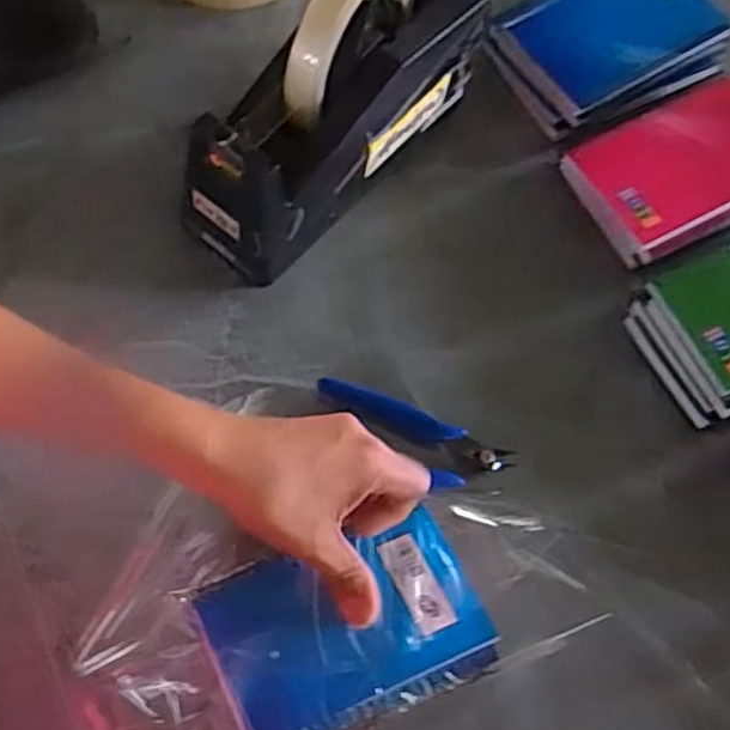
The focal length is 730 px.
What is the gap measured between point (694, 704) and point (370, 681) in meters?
0.20

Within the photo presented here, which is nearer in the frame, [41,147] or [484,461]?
[484,461]

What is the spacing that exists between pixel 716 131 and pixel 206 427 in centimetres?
42.2

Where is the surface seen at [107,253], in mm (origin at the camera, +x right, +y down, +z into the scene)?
(-178, -74, 498)

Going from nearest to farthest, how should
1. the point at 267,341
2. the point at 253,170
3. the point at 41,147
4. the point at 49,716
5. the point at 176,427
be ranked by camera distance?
the point at 176,427 → the point at 49,716 → the point at 253,170 → the point at 267,341 → the point at 41,147

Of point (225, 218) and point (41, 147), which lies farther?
point (41, 147)

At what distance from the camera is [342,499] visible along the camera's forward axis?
33.7cm

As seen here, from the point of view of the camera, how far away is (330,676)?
0.33 meters

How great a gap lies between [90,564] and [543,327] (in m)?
0.33

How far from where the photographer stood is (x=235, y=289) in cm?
49.2

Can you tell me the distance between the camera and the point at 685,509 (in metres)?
0.48

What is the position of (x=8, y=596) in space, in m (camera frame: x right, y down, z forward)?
(-0.207, 0.132, 0.378)

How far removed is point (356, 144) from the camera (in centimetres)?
48.4

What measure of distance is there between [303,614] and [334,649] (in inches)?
0.90

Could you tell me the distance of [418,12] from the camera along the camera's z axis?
0.50 metres

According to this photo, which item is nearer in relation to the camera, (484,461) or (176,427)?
(176,427)

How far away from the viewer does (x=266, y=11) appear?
0.61m

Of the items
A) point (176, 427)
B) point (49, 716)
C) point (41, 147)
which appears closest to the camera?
point (176, 427)

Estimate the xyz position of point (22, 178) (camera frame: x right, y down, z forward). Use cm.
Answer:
(-24.3, -12.8, 51.4)

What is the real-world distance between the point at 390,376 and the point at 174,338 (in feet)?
0.46

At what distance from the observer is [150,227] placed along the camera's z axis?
20.22 inches

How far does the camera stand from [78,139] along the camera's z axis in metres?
0.54

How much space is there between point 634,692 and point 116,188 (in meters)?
0.46
